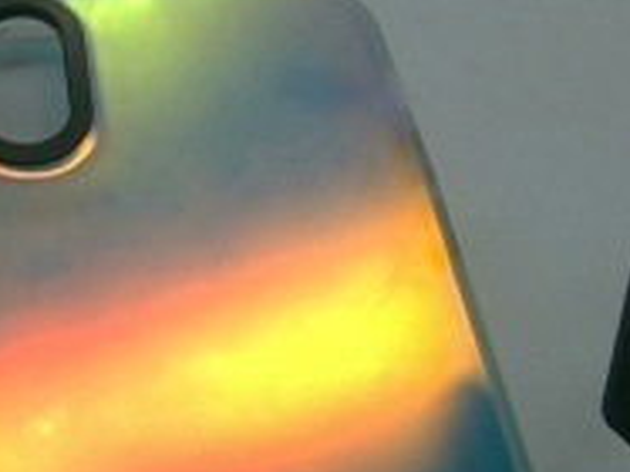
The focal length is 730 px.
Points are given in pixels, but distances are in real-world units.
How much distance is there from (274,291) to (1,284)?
0.039 m

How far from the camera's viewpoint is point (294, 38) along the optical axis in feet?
0.429

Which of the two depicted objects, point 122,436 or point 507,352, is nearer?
point 122,436

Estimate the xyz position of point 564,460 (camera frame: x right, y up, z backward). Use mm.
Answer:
(37, -34, -119)

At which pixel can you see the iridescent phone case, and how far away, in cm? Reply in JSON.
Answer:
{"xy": [227, 369], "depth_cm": 10.1}

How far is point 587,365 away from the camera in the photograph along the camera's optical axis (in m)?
0.128

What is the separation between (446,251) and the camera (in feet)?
0.395

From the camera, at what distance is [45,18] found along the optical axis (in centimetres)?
11.7

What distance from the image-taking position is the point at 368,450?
0.102m

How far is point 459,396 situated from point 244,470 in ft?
0.111

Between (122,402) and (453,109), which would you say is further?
(453,109)

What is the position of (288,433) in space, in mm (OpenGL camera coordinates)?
(-4, -27, -99)

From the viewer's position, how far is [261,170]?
0.116 meters

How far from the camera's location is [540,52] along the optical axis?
0.161 m

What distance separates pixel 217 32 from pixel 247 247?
0.134 feet

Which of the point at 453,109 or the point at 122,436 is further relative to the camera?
the point at 453,109

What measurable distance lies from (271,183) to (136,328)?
1.27 inches

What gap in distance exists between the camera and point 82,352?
9.5 cm
